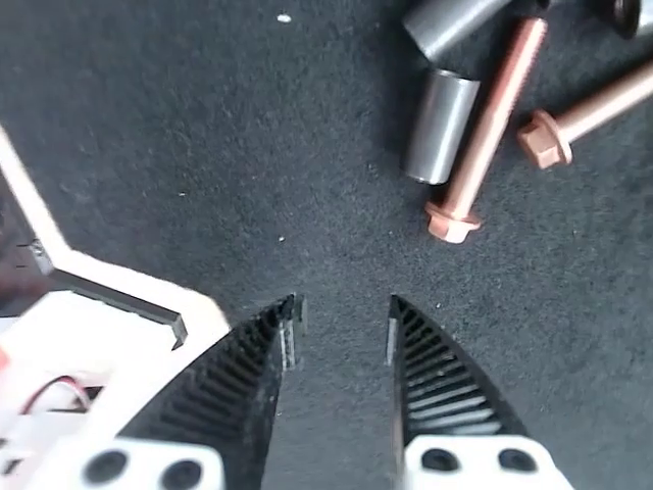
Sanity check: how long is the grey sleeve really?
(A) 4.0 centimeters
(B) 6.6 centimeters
A
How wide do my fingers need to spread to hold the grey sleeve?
1.8 centimeters.
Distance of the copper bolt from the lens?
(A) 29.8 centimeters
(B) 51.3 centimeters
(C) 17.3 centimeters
C
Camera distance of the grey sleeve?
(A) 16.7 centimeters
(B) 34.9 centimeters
A
